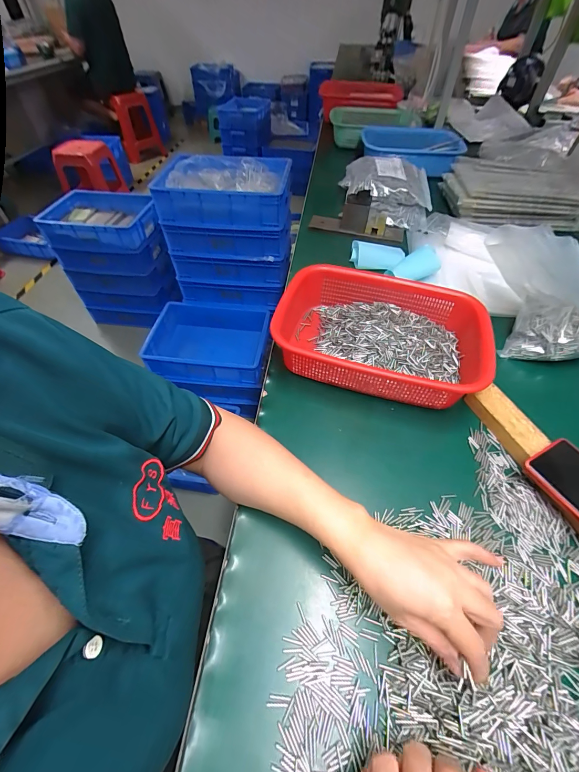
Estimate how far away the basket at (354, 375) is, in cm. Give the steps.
Edge pixels: (275, 311), (496, 363)
True size: about 33.6 cm
Size in pixels = sqrt((496 - 275)^2 + (363 - 311)^2) = 227 px
Focal length: about 330 px
Depth = focal length * true size / size in pixels = 330 * 33.6 / 227 = 48.8 cm
